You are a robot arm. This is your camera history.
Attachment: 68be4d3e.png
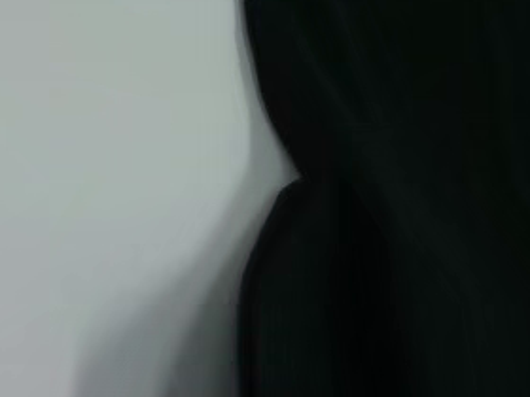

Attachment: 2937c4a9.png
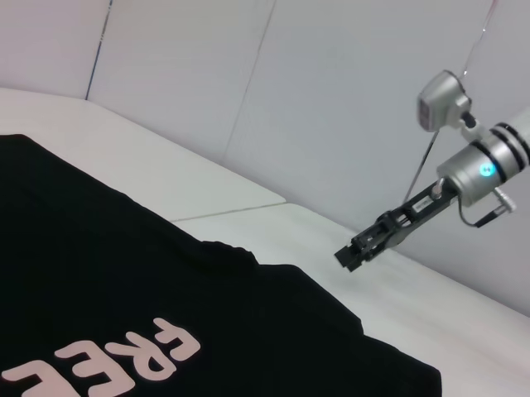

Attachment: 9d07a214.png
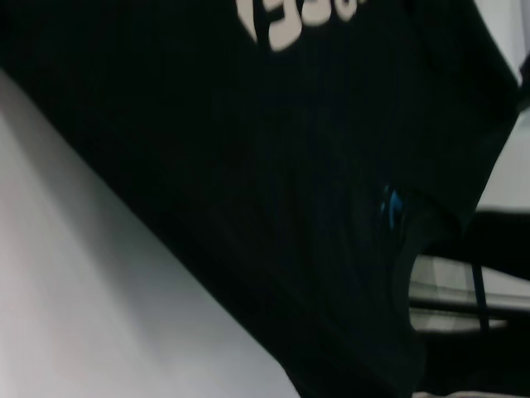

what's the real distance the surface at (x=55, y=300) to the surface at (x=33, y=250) Around 1.8 centimeters.
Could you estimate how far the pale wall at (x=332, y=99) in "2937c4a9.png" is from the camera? Around 87.0 centimeters.
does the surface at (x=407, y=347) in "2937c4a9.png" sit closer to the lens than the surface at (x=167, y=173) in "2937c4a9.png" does Yes.
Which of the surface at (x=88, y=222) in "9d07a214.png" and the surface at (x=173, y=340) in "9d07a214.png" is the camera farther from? The surface at (x=173, y=340) in "9d07a214.png".
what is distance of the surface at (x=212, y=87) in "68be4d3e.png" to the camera Around 28.1 centimeters.
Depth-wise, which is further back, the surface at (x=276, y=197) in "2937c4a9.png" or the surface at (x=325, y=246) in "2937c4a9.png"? The surface at (x=276, y=197) in "2937c4a9.png".
